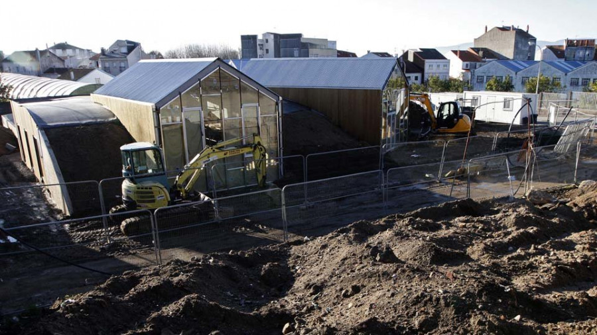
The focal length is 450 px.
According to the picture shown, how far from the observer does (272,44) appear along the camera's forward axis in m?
75.1

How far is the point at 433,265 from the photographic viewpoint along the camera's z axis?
967cm

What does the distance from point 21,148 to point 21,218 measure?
10.6 meters

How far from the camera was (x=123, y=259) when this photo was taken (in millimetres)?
12078

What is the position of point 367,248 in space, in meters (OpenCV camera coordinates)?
(1.57, 1.84, 10.20)

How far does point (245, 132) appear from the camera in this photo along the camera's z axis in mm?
18609

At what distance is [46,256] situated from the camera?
12.1 m

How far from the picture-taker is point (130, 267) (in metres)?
11.7

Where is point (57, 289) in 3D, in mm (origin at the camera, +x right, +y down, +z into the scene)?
(-5649, 2867, 10547)

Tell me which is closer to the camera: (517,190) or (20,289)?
(20,289)

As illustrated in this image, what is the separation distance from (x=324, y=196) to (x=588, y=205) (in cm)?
827

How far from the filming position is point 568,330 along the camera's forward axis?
716 cm

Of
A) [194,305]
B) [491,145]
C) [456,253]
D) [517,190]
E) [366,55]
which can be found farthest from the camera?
[366,55]

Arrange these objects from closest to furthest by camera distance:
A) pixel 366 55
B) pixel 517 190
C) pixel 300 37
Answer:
pixel 517 190 → pixel 366 55 → pixel 300 37

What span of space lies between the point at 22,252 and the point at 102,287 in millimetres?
3603

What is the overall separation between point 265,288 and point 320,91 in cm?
1793

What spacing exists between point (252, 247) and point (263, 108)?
25.7 ft

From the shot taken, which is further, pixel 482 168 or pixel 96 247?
pixel 482 168

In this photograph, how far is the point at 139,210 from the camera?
11.3 m

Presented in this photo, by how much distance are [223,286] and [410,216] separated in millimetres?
6480

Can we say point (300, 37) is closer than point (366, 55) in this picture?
No

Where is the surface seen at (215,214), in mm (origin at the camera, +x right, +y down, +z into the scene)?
(-2551, 1445, 13906)

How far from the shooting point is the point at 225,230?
1379cm
